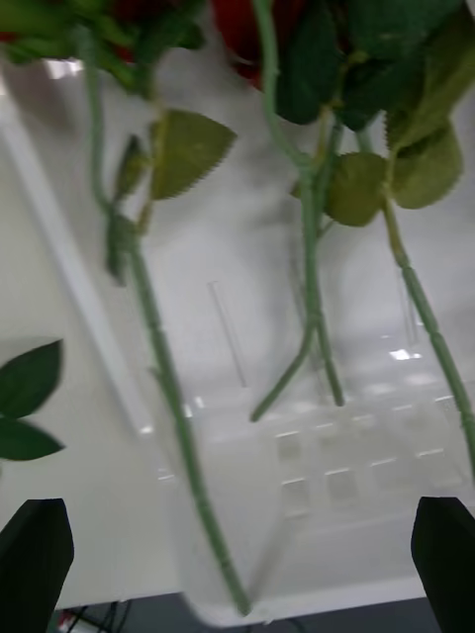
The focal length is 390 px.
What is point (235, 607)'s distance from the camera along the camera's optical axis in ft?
0.564

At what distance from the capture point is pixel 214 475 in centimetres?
23.9

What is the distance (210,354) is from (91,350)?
3.29 inches

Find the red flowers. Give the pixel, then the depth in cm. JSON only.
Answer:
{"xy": [307, 247], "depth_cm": 20.4}

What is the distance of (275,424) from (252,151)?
0.167m

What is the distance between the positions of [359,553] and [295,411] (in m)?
0.094

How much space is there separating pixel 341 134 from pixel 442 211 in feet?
0.233

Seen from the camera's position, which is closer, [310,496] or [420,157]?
[420,157]

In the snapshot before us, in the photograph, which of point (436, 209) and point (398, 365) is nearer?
point (436, 209)

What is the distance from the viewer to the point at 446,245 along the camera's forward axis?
0.710ft

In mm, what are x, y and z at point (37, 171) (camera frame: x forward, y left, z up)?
(189, 96, 72)

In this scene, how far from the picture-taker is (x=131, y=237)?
0.226 meters

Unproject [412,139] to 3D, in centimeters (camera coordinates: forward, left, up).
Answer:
(14.9, -6.9, 6.9)

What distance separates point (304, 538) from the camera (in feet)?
0.616

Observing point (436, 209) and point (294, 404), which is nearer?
point (436, 209)

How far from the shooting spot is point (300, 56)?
5.68 inches

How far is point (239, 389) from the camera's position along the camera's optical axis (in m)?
0.254

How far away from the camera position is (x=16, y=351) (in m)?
0.268
